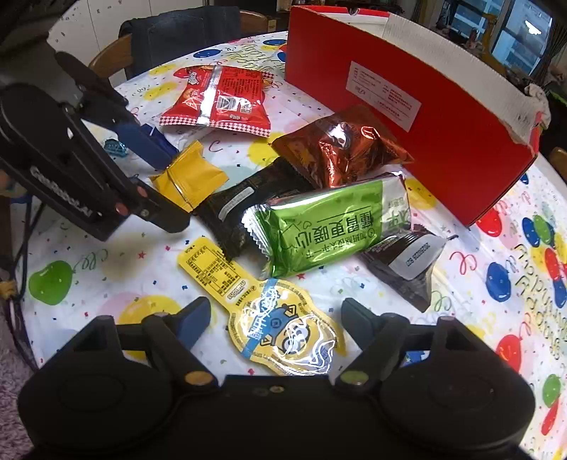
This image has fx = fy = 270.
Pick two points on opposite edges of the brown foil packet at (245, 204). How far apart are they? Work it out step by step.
Actual span ~ 7.5 cm
Opposite edges: (213, 234), (290, 165)
Span in the image = sqrt((290 - 213)**2 + (234 - 165)**2) = 103 px
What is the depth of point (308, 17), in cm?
20.0
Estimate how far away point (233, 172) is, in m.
0.216
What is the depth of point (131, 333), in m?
0.080
